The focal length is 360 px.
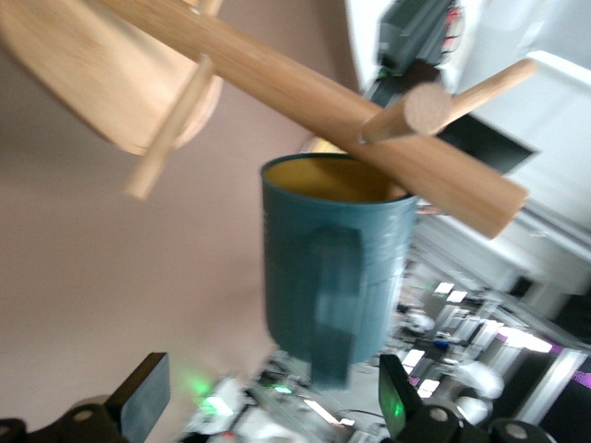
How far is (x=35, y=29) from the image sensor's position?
8.80 inches

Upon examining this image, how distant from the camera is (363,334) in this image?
0.176 m

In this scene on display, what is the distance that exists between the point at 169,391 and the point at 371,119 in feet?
0.456

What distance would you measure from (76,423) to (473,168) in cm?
15.4

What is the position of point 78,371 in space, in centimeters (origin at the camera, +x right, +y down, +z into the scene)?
(-30.9, 20.6, 50.0)

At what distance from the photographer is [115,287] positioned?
18.05 inches

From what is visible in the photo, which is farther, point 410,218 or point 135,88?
point 135,88

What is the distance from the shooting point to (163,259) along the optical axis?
517 mm

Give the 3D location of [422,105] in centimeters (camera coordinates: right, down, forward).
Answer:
(3.8, -3.6, 10.8)

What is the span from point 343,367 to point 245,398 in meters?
1.277

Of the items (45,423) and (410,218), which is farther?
(45,423)

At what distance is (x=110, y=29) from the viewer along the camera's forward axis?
0.853 feet

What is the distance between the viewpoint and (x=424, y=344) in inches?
49.12

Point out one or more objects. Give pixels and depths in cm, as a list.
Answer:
- cup [337, 268]: 14.1 cm

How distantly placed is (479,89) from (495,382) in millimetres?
1256

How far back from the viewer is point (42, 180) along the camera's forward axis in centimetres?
29.2

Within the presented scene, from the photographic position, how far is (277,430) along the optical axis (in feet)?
4.080

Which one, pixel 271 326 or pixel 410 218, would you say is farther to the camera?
pixel 271 326
